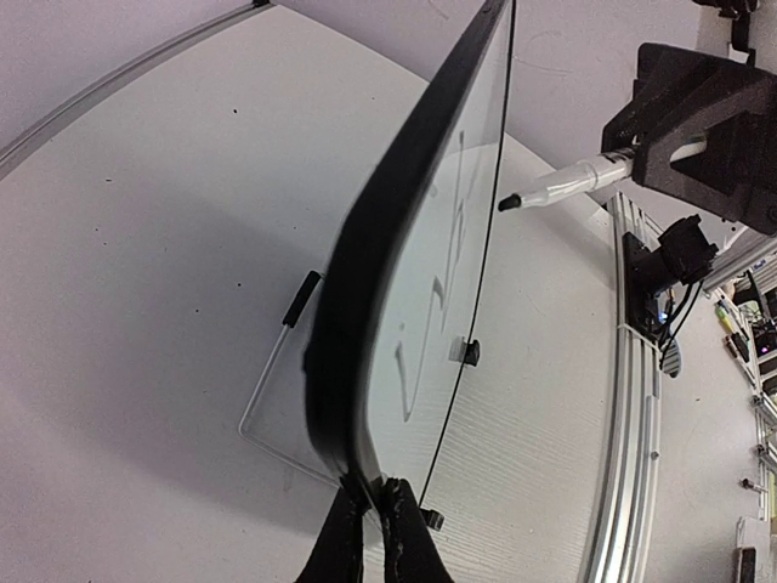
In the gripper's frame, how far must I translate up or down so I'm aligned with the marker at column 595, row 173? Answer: Up: 7.1 centimetres
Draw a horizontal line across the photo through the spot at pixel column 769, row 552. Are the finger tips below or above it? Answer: Above
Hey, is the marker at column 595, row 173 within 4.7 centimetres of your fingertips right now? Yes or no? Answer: No
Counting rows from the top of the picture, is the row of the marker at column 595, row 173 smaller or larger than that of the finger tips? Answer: Smaller
